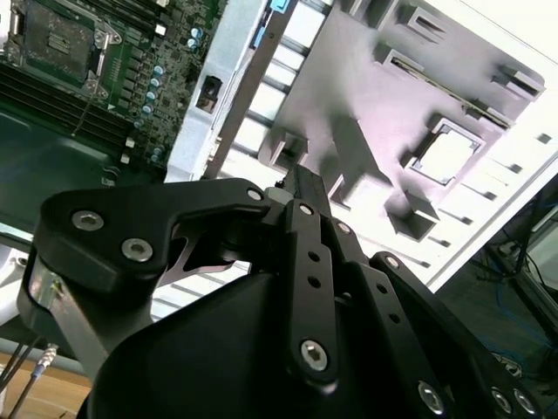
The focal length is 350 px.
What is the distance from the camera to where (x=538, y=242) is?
1278mm

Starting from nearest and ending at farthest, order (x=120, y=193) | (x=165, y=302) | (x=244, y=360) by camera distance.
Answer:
1. (x=244, y=360)
2. (x=120, y=193)
3. (x=165, y=302)

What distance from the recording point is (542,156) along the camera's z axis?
0.376 meters

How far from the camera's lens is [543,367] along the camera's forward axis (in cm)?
186.0

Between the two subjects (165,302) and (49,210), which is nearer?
(49,210)

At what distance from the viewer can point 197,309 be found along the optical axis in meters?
0.072

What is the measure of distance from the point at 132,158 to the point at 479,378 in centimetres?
35.9

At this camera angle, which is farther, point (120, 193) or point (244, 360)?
point (120, 193)

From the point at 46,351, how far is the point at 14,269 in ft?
0.661

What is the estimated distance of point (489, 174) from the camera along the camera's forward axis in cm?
39.0

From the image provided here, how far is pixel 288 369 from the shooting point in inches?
2.38

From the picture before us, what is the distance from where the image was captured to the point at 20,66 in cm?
32.5

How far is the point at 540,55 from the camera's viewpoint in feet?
1.060

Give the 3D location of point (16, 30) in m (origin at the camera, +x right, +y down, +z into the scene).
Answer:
(-0.234, -0.158, 0.306)

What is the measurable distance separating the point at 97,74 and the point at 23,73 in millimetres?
75

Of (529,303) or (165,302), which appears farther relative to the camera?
(529,303)

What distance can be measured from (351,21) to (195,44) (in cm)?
14.2

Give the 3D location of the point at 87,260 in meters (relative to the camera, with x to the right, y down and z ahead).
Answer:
(-0.038, 0.011, 0.068)

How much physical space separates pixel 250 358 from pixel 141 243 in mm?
34

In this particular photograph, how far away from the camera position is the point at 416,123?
0.356 metres

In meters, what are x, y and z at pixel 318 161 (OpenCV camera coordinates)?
(0.045, -0.050, 0.384)

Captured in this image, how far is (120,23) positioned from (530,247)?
150.7 centimetres

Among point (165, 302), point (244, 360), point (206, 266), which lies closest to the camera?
point (244, 360)
